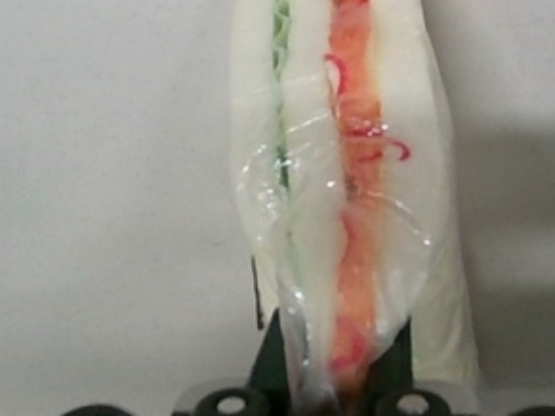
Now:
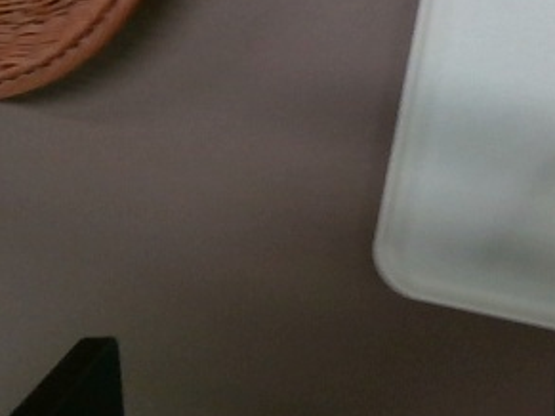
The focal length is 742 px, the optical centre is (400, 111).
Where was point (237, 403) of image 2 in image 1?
out of view
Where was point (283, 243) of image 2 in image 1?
out of view
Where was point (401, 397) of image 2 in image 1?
out of view
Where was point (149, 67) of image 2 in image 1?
out of view
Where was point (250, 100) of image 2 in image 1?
out of view
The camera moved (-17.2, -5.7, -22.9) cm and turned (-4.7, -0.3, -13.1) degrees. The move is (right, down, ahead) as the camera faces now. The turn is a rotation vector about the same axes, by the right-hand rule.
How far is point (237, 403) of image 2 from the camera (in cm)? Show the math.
Same point in image 1: out of view, so can't triangulate
Estimated depth ≈ 53.4 cm
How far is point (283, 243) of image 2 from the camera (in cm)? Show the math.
Same point in image 1: out of view, so can't triangulate
Estimated depth ≈ 49.9 cm
